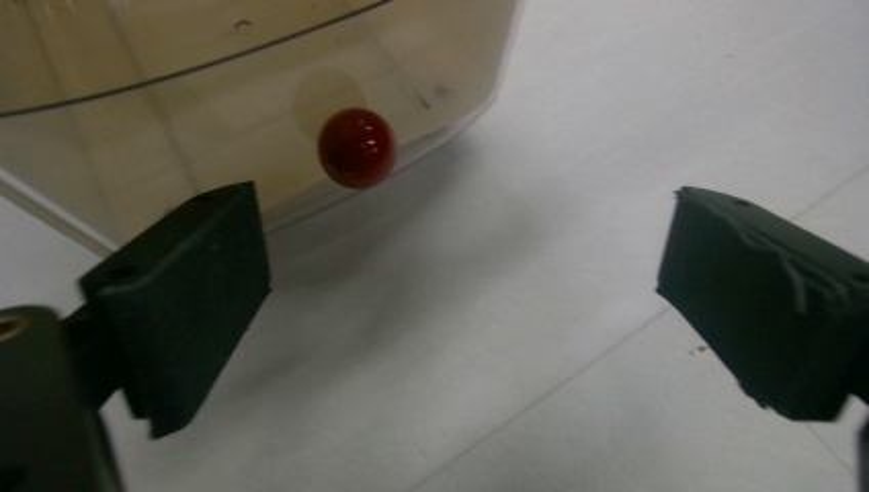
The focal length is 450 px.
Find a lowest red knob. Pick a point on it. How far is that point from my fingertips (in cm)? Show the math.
Where the fingertips would meet: at (454, 226), depth: about 10.8 cm
Lowest red knob: at (355, 148), depth: about 9.4 cm
Forward = object depth - fingertip depth = 9.4 - 10.8 = -1.4 cm
Right of the fingertips: about -2.1 cm
Down from the fingertips: about -1.6 cm
Distance = sqrt(forward^2 + right^2 + down^2) = sqrt((-1.4)^2 + (-2.1)^2 + (-1.6)^2) = 3.0 cm
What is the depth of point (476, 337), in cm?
13.8
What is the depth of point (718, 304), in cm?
7.7
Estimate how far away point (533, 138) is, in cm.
17.2
